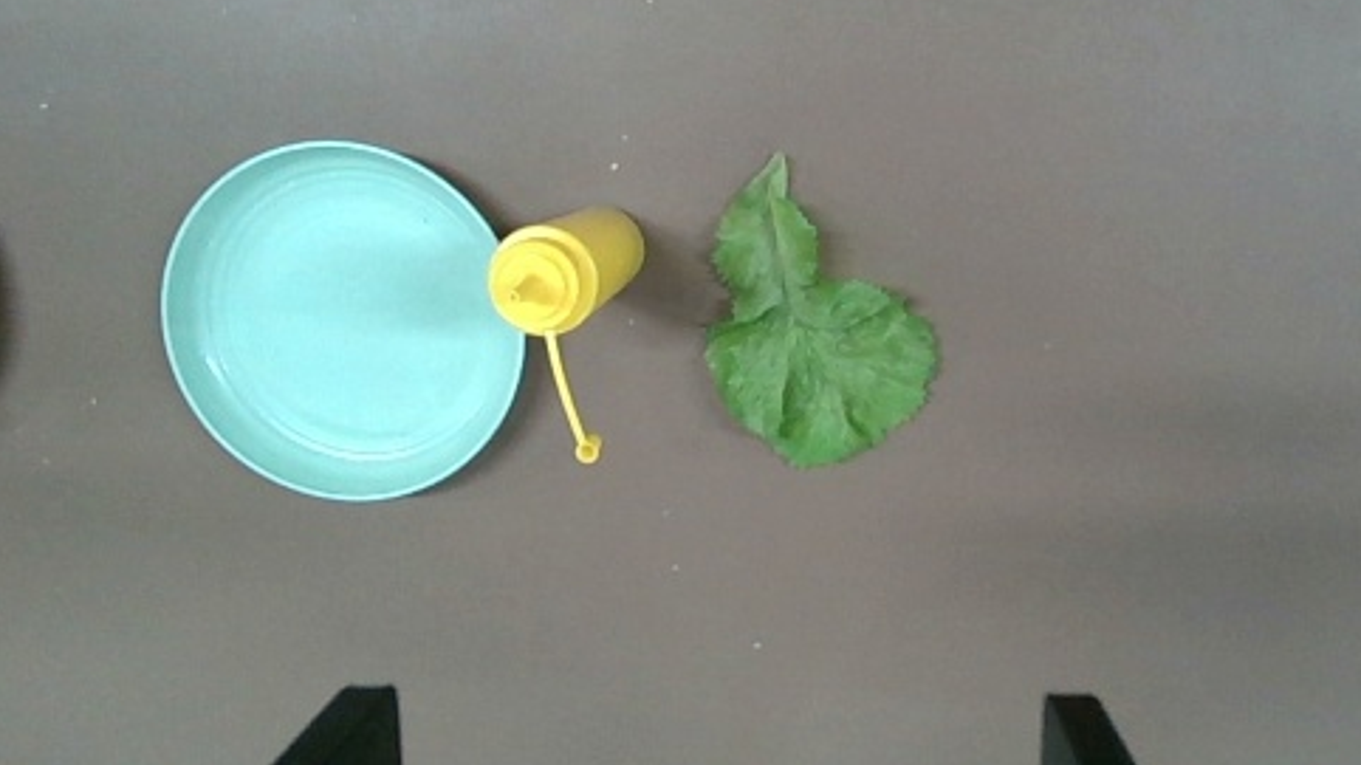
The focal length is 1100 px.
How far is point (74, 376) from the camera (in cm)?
62.3
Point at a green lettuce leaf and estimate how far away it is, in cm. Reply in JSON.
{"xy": [825, 365], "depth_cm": 60.5}
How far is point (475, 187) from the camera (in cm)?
59.9
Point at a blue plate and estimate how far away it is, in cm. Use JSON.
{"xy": [348, 357], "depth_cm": 61.1}
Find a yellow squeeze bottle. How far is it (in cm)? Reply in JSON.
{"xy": [554, 272], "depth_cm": 45.3}
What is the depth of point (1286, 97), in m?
0.58
